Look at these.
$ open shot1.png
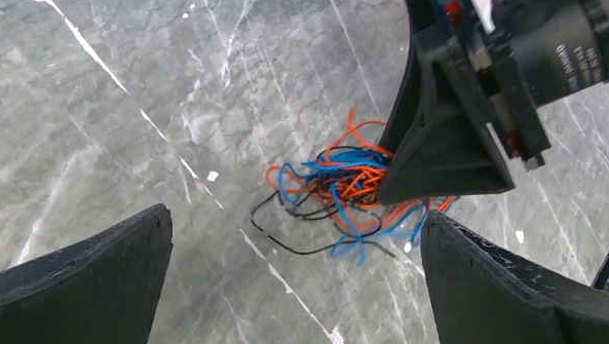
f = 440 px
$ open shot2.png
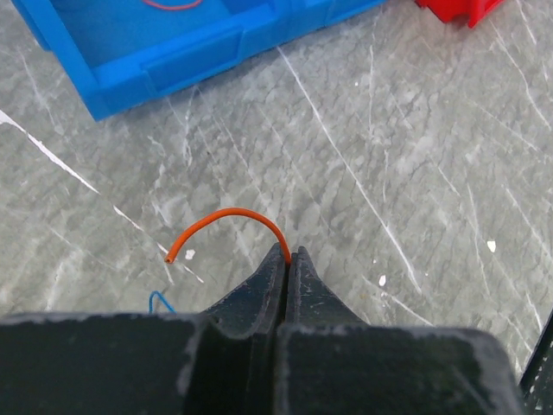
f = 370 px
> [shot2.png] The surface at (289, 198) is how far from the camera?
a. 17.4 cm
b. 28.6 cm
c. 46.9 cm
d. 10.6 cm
b. 28.6 cm
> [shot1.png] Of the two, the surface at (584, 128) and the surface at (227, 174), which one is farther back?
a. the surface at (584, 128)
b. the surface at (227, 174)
a. the surface at (584, 128)
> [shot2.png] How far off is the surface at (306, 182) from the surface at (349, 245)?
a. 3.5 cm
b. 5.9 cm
b. 5.9 cm
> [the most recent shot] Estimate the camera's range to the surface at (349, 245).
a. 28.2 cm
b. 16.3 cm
a. 28.2 cm
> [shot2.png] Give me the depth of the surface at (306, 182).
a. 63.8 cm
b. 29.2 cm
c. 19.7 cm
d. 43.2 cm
b. 29.2 cm
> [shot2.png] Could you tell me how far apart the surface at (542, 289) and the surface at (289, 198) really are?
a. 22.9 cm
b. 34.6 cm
a. 22.9 cm
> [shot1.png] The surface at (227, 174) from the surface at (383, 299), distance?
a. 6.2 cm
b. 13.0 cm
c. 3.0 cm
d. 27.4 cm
b. 13.0 cm
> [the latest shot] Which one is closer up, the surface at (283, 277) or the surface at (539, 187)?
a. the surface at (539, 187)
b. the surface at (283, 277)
b. the surface at (283, 277)
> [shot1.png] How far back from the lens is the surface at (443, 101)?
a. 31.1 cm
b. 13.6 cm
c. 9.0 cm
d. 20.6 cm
d. 20.6 cm
